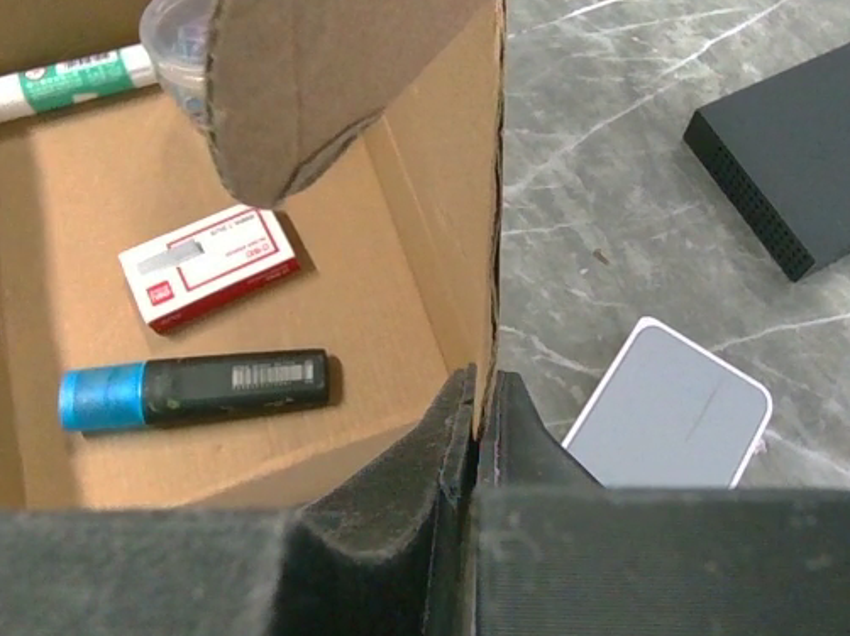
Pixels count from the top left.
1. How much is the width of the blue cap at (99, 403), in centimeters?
The blue cap at (99, 403) measures 3.2 cm across.
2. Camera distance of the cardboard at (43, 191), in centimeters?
In this image, the depth of the cardboard at (43, 191) is roughly 34.6 cm.
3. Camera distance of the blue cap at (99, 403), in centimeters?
In this image, the depth of the blue cap at (99, 403) is roughly 29.1 cm.
